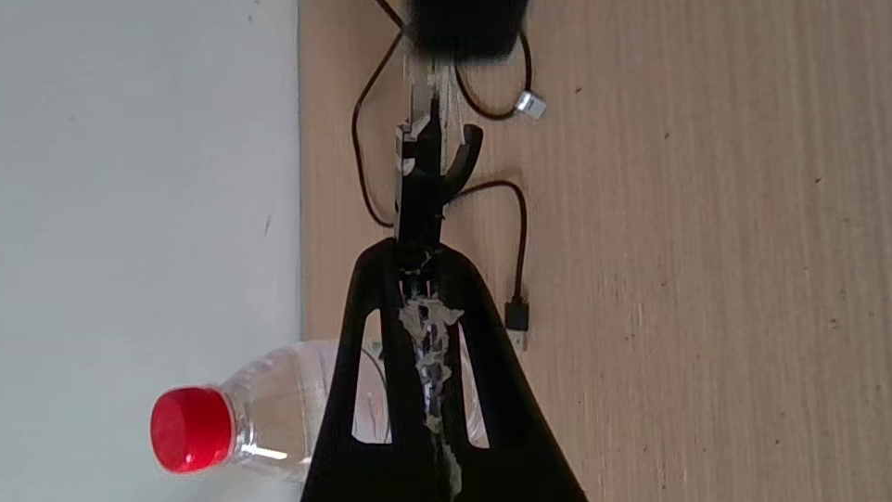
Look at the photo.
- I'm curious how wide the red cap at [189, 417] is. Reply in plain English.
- The red cap at [189, 417] measures 3.1 centimetres across.
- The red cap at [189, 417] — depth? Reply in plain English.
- The red cap at [189, 417] is at a depth of 23.3 centimetres.
